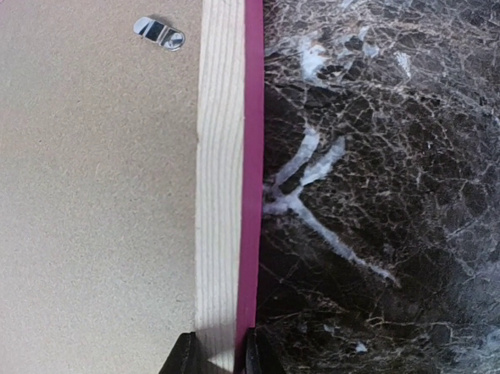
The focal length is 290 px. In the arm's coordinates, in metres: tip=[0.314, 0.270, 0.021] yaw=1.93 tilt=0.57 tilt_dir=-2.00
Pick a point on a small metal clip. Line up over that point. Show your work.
Small metal clip: at (152, 30)
Where the gripper would land: (222, 344)
Offset right in the image ≈ -0.027 m
Offset up in the image ≈ 0.116 m
Image right, in the arm's axes = (cos(yaw), sin(yaw)) = (cos(1.93), sin(1.93)) = (-0.352, 0.936)
Image up, in the arm's axes = (-sin(yaw), cos(yaw)) = (-0.936, -0.352)
Move = offset right × image right + offset up × image up = -0.027 × (-0.352, 0.936) + 0.116 × (-0.936, -0.352) = (-0.099, -0.066) m
Target = tip + move = (0.314, 0.270) + (-0.099, -0.066) = (0.215, 0.204) m
Distance to move = √((-0.099)² + (-0.066)²) = 0.119 m
Lined up to begin with (within 0.02 m)? 0.119 ≥ 0.02, so no
